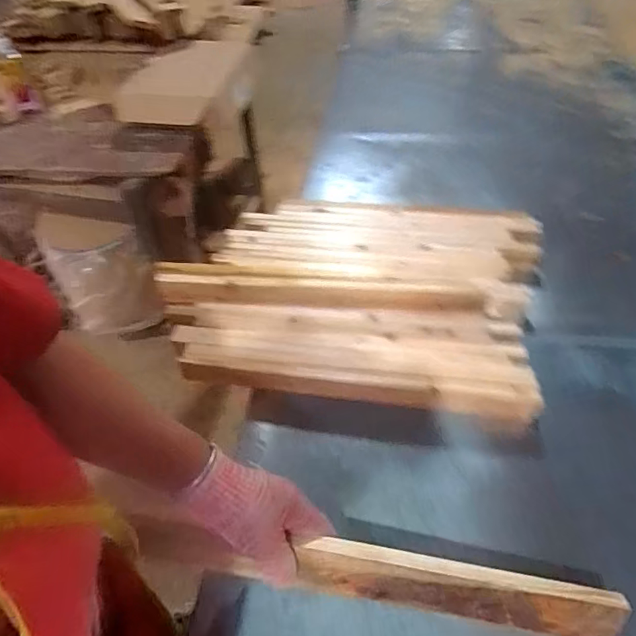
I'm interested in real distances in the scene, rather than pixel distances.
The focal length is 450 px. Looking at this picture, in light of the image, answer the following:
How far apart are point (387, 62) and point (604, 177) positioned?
0.908 m

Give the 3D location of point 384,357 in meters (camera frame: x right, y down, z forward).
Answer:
(0.095, 0.055, 0.657)

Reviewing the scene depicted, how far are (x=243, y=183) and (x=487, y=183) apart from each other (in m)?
1.259

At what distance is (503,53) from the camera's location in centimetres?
153.6

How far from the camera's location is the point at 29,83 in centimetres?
137.4

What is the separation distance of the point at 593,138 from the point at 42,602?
137.7cm

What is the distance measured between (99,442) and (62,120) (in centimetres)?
127.1

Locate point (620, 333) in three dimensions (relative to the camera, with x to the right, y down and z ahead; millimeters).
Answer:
(485, 23, 731)

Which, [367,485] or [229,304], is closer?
[367,485]

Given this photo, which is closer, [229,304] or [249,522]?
[249,522]

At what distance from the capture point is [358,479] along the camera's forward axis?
0.591 meters

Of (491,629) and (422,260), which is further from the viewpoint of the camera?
(422,260)

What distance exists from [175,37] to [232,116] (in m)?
0.397

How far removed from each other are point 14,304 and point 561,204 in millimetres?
1012

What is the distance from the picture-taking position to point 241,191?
2012 millimetres

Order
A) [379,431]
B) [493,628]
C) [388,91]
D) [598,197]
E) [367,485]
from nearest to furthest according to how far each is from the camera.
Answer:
[493,628]
[367,485]
[379,431]
[598,197]
[388,91]

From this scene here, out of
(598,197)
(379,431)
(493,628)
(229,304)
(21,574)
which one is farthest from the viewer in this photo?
(598,197)

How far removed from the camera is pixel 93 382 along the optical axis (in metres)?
0.408

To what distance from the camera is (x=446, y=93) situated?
1.533m

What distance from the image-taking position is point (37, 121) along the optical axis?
4.371ft

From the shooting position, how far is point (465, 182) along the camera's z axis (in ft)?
3.382

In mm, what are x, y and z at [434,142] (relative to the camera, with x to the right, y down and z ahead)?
(306, -459, 1162)

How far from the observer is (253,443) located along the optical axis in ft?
2.107
